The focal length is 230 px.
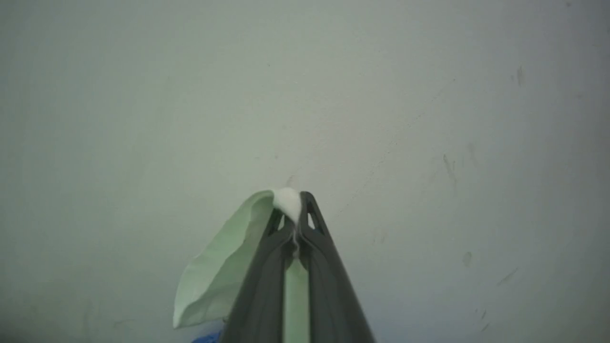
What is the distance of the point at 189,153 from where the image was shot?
0.209m

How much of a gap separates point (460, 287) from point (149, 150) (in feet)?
1.096

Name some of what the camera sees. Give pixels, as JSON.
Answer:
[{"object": "garment", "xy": [224, 267]}]

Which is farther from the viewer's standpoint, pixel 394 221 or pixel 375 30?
pixel 394 221

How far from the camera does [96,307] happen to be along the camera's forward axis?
247 millimetres

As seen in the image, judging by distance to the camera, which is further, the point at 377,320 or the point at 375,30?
the point at 377,320

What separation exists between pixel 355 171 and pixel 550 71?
20.4cm

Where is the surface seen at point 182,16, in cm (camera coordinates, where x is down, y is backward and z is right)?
(-12.0, -18.4, -9.6)

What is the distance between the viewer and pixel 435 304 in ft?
0.805

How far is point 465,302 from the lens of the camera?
245 mm

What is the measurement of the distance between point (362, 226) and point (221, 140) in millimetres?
153

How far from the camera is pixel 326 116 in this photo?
203 millimetres

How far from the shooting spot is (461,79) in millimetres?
197

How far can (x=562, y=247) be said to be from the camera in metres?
0.234

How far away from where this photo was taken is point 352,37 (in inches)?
7.43

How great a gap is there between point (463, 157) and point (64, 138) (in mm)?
363

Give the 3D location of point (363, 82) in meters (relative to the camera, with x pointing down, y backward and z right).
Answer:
(-0.070, -0.197, 0.050)
